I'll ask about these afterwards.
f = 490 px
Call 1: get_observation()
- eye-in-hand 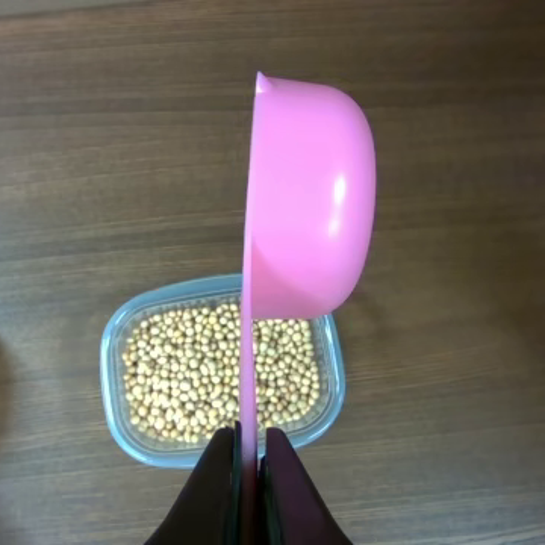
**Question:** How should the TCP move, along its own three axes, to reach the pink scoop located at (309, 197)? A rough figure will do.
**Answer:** 1 cm to the right, then 4 cm up, then 3 cm forward

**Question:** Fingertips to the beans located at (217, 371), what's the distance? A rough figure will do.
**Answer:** 25 cm

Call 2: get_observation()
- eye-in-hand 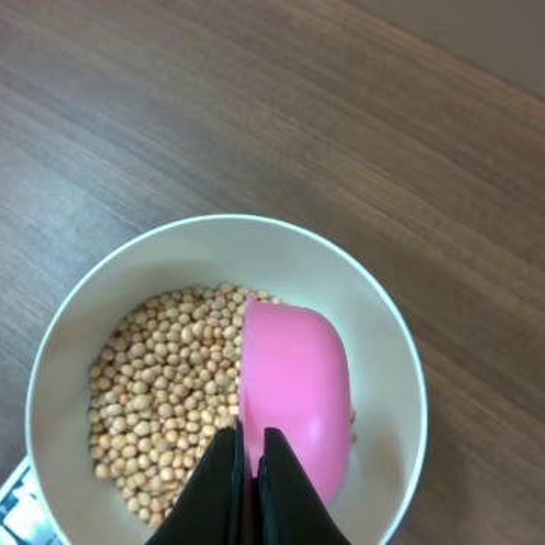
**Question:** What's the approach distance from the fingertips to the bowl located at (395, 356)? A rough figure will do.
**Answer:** 11 cm

